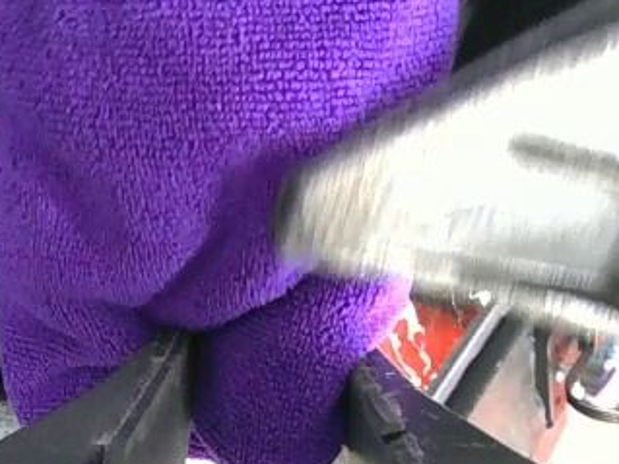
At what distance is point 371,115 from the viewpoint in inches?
4.38

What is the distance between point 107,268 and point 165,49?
0.121 ft

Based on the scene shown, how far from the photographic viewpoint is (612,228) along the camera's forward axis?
12.5cm

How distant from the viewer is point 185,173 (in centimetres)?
11.0

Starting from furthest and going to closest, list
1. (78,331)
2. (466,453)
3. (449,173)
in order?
(78,331) → (449,173) → (466,453)

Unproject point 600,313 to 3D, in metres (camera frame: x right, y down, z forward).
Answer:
(0.047, 0.013, 0.126)

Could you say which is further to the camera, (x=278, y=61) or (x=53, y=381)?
(x=53, y=381)

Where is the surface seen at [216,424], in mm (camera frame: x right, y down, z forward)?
(-17, 35, 135)

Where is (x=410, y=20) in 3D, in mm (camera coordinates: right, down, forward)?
(14, -30, 109)

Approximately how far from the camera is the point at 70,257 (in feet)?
0.391

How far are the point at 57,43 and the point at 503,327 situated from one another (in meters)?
0.324

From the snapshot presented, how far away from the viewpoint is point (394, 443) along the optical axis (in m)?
0.089

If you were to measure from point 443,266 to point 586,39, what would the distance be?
37mm

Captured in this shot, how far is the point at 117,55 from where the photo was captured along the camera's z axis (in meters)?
0.104

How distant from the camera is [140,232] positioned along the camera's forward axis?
0.374 ft

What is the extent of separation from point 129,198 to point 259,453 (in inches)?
2.03

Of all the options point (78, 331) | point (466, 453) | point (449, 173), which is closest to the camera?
point (466, 453)

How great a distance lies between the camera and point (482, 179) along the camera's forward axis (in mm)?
110

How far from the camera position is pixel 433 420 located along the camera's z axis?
0.096 m

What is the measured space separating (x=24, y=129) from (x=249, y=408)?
59mm

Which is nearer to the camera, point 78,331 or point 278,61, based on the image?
point 278,61

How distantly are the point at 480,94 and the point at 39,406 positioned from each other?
0.096 m

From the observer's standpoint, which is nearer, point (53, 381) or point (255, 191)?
point (255, 191)
